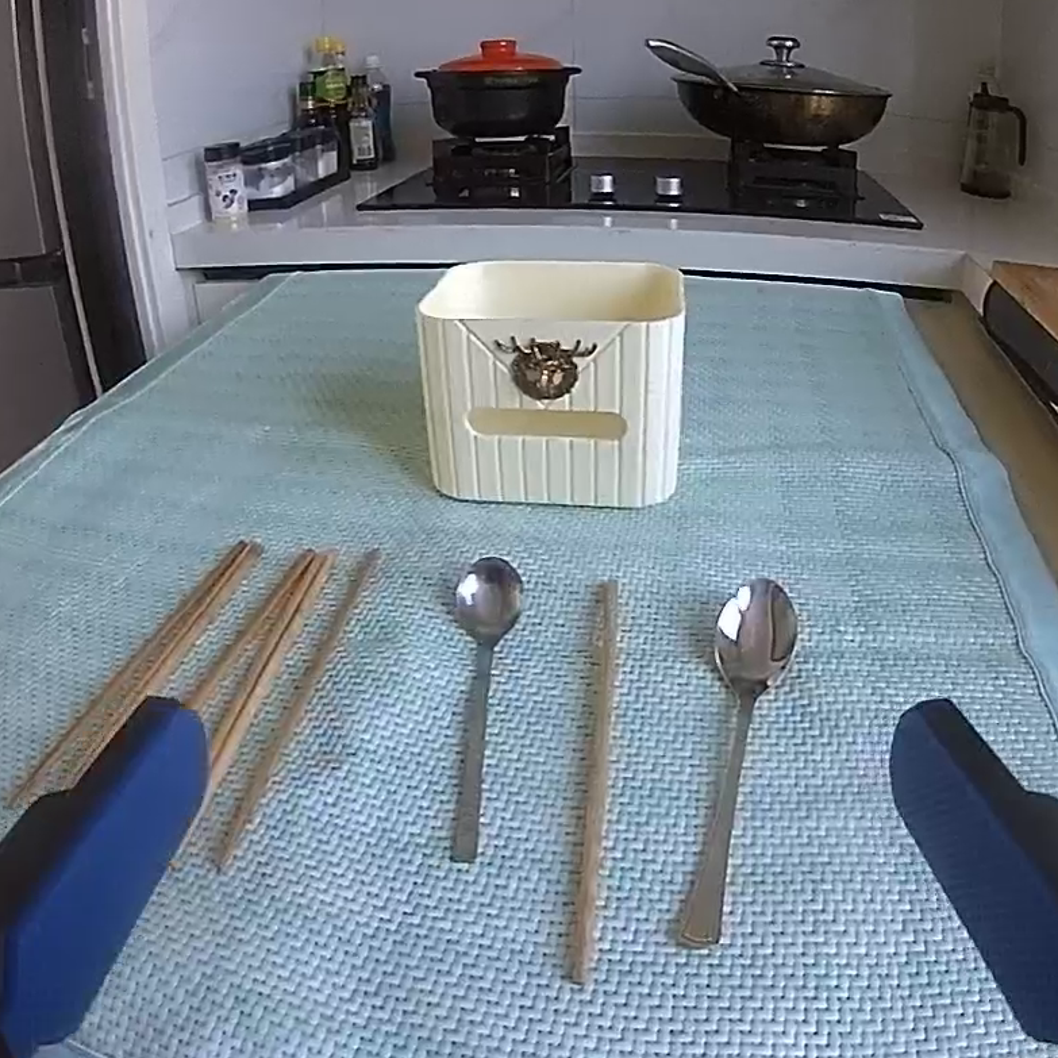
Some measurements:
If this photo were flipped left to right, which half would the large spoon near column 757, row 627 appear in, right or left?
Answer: left
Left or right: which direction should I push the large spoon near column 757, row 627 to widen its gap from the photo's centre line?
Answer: right
